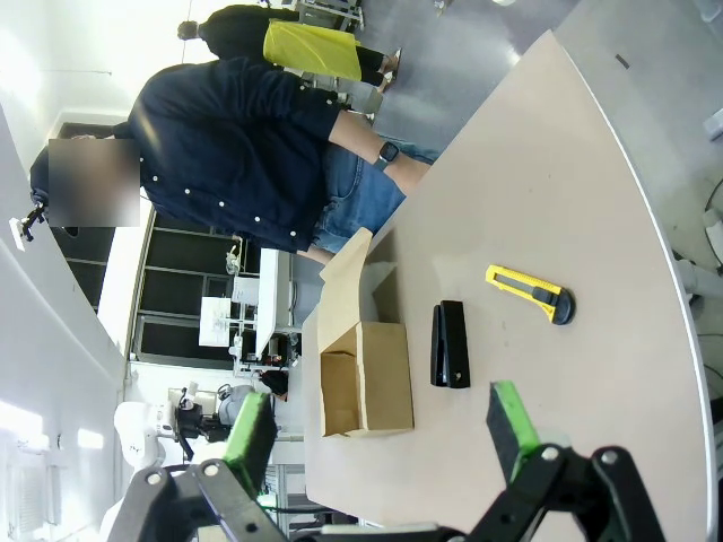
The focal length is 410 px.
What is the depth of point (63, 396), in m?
2.978
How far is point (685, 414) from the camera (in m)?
0.239
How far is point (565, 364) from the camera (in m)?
0.375
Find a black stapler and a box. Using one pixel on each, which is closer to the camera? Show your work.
Black stapler: pixel (450, 360), depth ≈ 52.1 cm
Box: pixel (365, 361), depth ≈ 64.3 cm
Compare the depths: 52.1 < 64.3
Closer: black stapler
